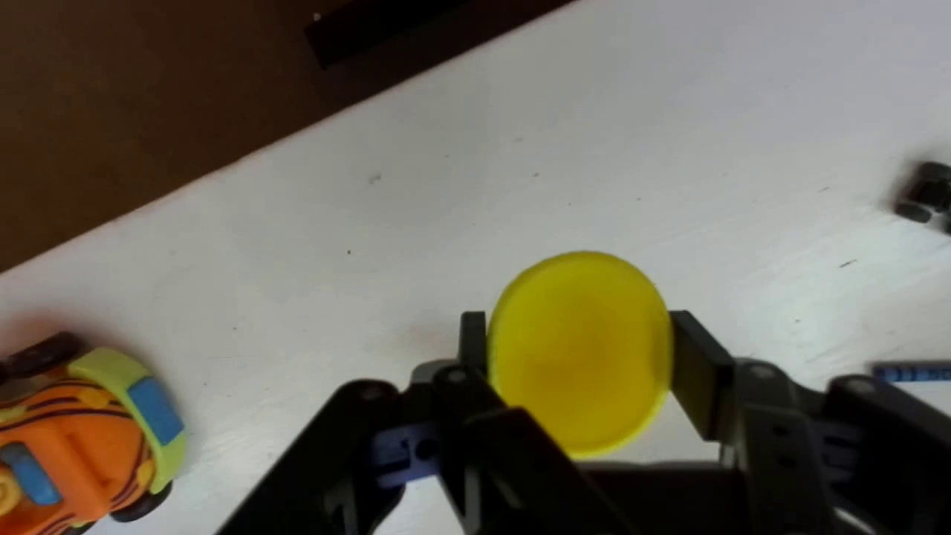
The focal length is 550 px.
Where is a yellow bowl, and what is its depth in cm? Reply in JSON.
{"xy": [580, 348], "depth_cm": 16.3}
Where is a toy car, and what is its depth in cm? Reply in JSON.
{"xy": [82, 445], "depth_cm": 22.8}
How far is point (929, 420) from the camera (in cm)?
10.5
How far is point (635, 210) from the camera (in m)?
0.243
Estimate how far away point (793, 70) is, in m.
0.224
